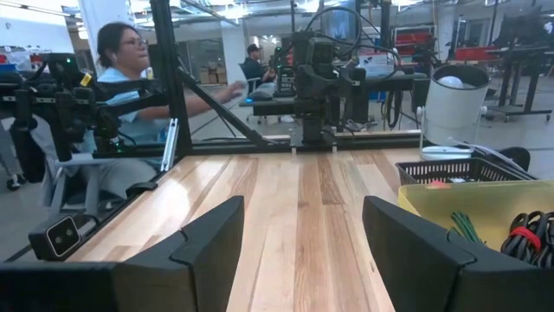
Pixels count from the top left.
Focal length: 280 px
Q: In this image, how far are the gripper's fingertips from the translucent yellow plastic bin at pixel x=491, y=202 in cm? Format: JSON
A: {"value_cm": 40.6}
